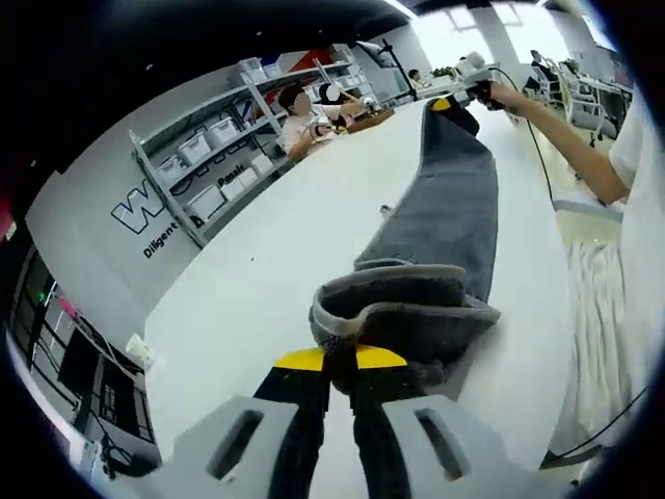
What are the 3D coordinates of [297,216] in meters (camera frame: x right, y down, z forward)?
(-0.104, -0.087, 0.580)

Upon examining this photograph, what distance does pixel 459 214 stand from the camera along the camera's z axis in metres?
0.27

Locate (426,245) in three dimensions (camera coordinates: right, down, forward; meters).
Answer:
(0.114, -0.004, 0.262)

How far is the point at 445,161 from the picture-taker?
40.4 centimetres

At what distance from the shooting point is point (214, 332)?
1.163ft

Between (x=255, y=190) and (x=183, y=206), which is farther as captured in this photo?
(x=255, y=190)

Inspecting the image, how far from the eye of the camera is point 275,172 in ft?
9.38

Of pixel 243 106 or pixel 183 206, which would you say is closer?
pixel 183 206

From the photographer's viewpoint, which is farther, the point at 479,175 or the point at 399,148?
the point at 399,148

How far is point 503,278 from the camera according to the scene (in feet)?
0.60

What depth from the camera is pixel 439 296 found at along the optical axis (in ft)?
0.43

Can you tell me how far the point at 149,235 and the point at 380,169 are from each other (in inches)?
101.61

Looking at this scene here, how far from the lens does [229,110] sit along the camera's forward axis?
2386 millimetres

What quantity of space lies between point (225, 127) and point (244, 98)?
1.04m

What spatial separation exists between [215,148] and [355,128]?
1.59m

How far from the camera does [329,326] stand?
3.79 inches

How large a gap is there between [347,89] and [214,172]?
283.6 cm

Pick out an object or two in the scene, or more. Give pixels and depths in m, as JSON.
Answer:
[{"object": "white table", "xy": [260, 281], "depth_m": 0.413}, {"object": "grey fleece towel", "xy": [442, 224], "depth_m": 0.277}]
